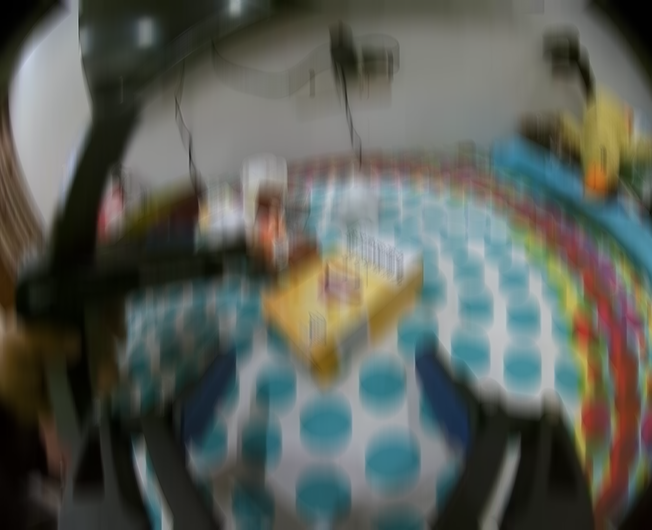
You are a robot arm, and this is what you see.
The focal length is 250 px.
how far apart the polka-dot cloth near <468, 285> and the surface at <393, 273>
63 mm
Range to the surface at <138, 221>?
387 mm
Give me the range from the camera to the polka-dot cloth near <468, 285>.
148 mm
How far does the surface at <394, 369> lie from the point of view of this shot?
120 mm
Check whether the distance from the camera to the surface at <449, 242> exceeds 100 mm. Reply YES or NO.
YES
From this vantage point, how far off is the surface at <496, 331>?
117 mm
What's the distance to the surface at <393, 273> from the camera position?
131 mm
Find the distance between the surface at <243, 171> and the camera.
491 mm
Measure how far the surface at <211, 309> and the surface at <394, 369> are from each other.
150 mm
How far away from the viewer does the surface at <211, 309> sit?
192 mm
